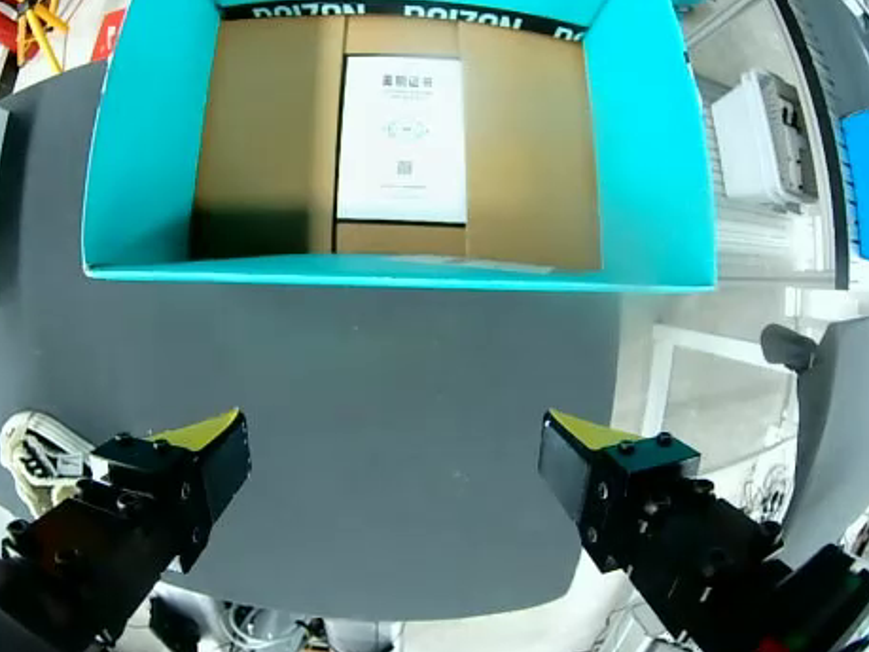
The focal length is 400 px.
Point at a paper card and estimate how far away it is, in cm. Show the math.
Position in the image: (404, 139)
Edge pixels: (339, 137), (464, 141)
Apparent size = sqrt((464 - 339)**2 + (141 - 137)**2) = 125 px
Actual size ~ 11.5 cm
Distance from the camera = focal length * actual size / apparent size = 400 * 11.5 / 125 = 36.8 cm
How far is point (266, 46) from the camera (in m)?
0.342
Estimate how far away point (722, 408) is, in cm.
47.6
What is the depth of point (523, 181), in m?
0.350
